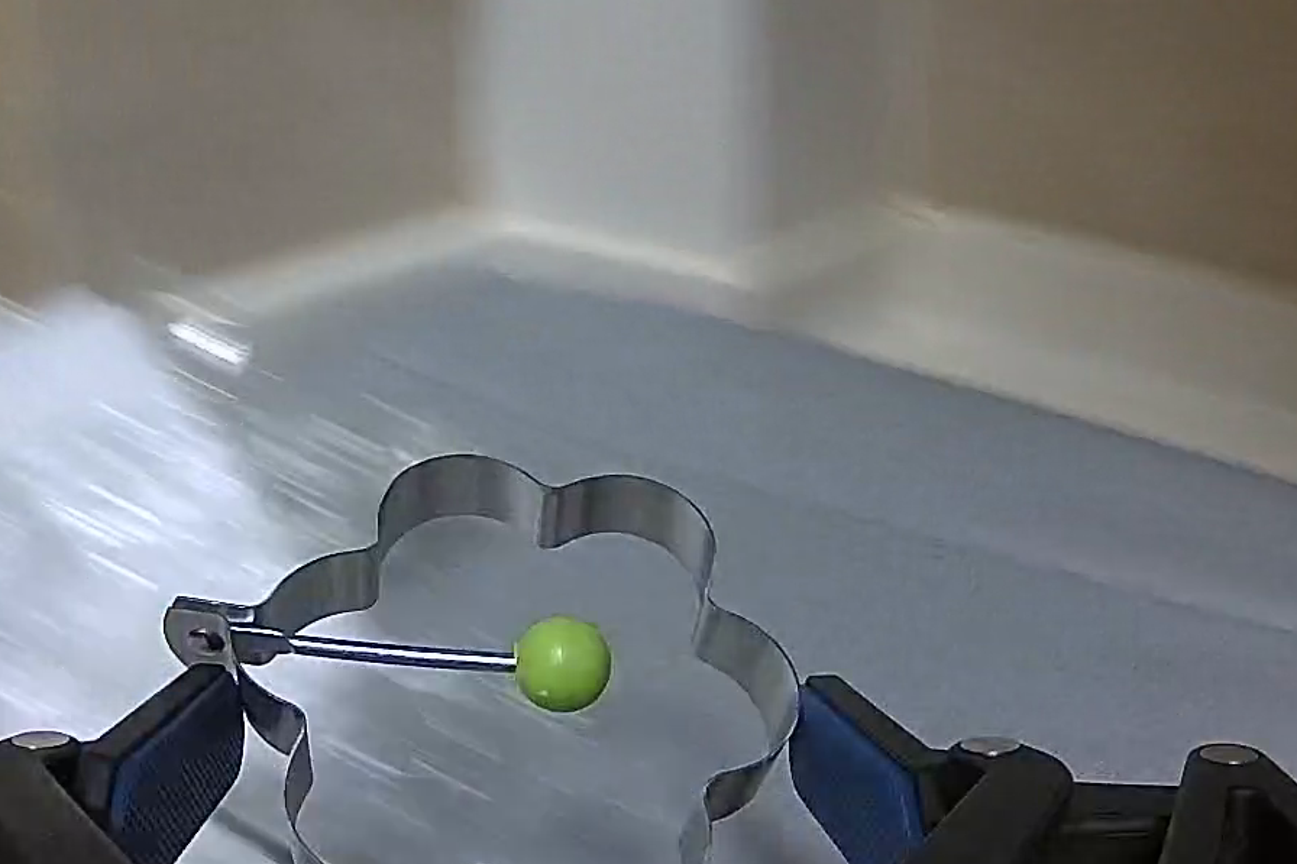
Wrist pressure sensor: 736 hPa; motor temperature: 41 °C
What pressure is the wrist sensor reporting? The wrist pressure sensor reports 736 hPa.
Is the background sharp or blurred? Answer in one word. Blurred
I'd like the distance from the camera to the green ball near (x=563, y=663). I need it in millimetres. 139 millimetres
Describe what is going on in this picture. A gripper with blue pads is holding a thin metal ring with a scalloped, flower-like outline and a short rod ending in a green ball. Behind it is a grey-blue surface with tan and pale areas beyond, all smeared by motion. A shiny, whitish area fills much of the left side.
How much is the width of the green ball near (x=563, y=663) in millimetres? 13 millimetres
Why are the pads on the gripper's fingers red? The pads on the gripper's fingers are blue, not red.
